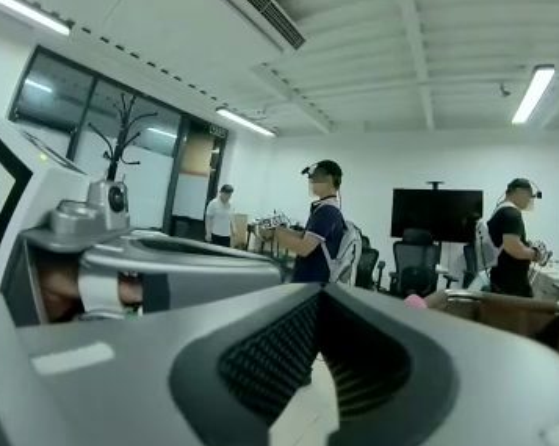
- the spot at (x=218, y=327) to the spot at (x=262, y=332) dist (inches): 0.6
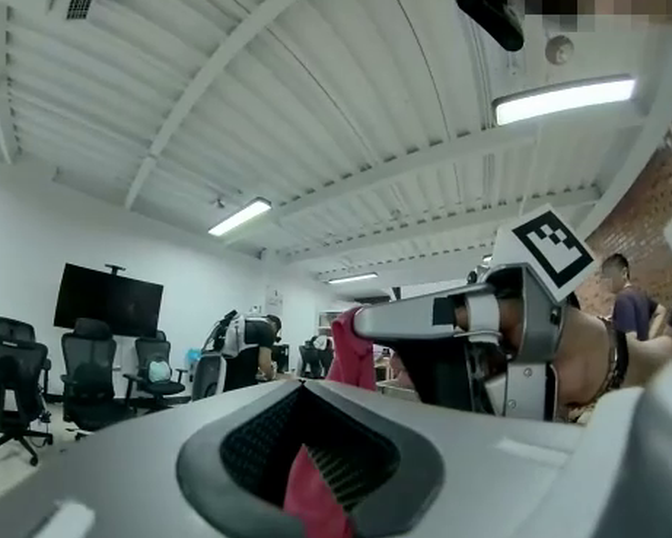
- the spot at (x=388, y=129) to the spot at (x=289, y=82) dist (inches): 40.8
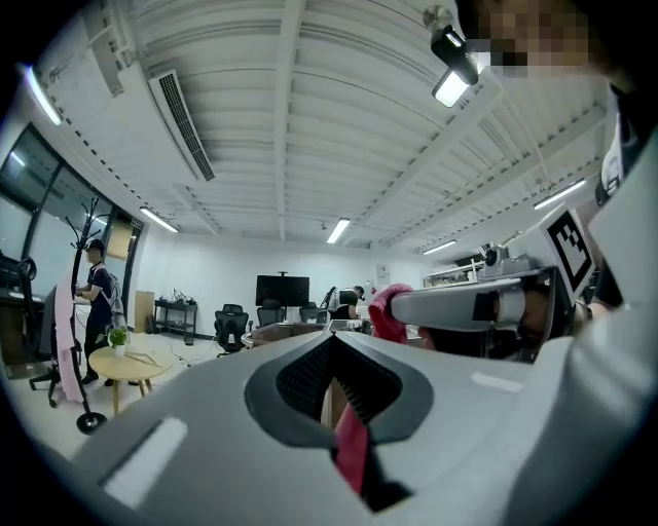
- the spot at (x=289, y=344) to the spot at (x=448, y=370) dist (inches): 3.3
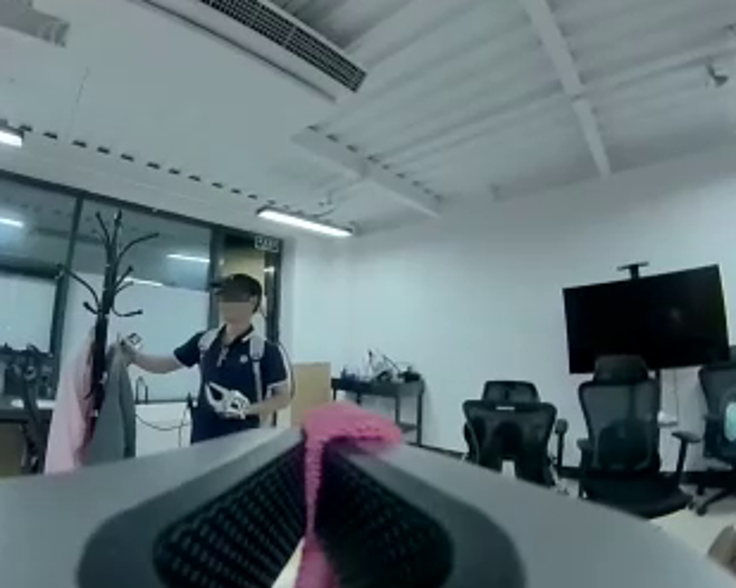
- the spot at (x=320, y=524) to the spot at (x=239, y=529) dist (inches): 1.6
